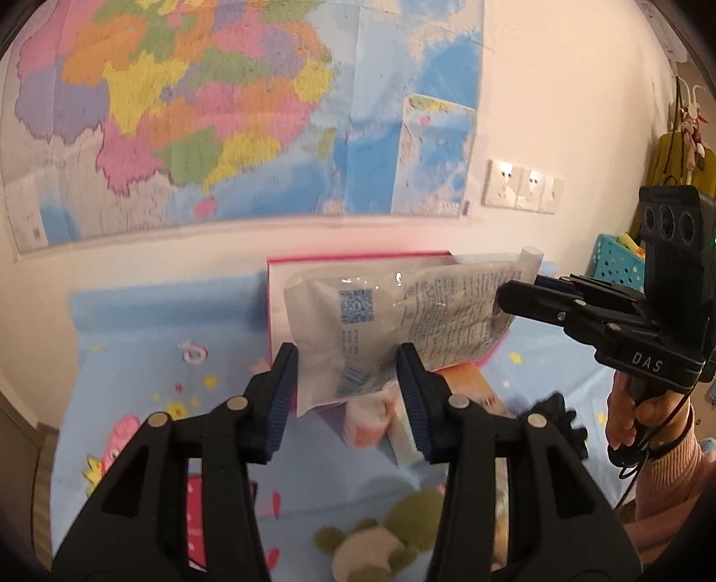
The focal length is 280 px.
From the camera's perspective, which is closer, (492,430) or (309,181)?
(492,430)

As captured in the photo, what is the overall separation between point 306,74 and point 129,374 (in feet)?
1.510

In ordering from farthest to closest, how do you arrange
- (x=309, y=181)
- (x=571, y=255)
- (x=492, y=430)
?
1. (x=571, y=255)
2. (x=309, y=181)
3. (x=492, y=430)

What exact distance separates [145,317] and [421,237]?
1.547 feet

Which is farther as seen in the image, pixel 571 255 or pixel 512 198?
pixel 571 255

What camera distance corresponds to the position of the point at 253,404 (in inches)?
3.02

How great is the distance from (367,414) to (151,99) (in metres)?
0.433

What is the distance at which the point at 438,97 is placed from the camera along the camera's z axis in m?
0.310

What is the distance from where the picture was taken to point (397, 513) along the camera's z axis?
0.586ft

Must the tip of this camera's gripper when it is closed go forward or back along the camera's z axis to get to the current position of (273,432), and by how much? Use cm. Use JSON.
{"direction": "back", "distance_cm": 5.8}

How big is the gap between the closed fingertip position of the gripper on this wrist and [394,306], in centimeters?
3.5

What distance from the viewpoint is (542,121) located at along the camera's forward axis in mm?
355

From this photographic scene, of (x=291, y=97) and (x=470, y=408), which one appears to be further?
(x=291, y=97)

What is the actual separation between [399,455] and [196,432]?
0.777ft

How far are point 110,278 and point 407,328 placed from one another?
465mm

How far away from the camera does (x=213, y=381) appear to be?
0.306 m

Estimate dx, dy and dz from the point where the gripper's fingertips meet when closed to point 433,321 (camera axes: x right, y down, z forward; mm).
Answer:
(42, -17, 0)

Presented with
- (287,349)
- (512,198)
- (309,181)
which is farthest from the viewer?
(512,198)

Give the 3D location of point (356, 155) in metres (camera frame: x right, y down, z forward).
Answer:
(0.011, -0.170, 0.337)

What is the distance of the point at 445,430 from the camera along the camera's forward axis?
70 millimetres

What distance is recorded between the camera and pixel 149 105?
22.5 cm

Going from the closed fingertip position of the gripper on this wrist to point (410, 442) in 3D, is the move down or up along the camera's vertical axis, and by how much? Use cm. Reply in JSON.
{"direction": "down", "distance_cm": 10.9}

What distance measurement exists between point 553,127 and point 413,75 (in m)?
0.327

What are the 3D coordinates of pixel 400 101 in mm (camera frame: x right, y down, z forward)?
(69, -243, 305)

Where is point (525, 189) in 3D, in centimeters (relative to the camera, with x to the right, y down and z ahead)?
(33.9, -18.2, 42.6)

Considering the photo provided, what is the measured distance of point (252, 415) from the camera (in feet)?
0.242

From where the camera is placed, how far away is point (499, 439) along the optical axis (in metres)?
0.064
